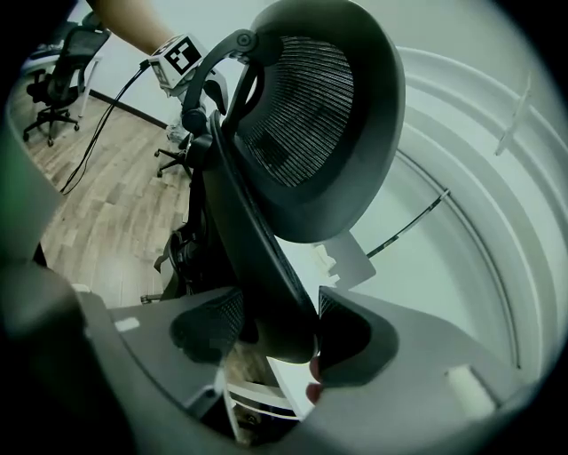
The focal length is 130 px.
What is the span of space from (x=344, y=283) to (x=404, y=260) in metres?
0.492

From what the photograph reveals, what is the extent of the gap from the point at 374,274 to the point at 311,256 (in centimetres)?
34.3

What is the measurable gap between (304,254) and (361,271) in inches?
12.42

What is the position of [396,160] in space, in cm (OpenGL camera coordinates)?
(91.8, 52.8, -85.4)

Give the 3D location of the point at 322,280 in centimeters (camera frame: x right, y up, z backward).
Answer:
(19.5, -28.5, -64.5)

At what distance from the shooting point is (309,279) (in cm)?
56.4

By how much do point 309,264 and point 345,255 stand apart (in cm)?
21.7

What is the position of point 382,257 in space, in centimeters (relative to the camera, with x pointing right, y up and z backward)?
(68.8, -23.0, -81.4)

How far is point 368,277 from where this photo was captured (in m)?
0.599

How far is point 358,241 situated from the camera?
0.934 m

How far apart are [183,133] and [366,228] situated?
182.7 centimetres

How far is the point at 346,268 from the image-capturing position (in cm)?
67.5

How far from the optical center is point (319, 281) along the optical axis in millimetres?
617

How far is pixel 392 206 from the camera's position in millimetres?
831

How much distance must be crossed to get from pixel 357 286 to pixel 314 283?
20.81 inches

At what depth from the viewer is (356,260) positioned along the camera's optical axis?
25.77 inches

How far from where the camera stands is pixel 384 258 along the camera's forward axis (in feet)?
2.633

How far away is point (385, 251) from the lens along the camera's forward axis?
80.8cm
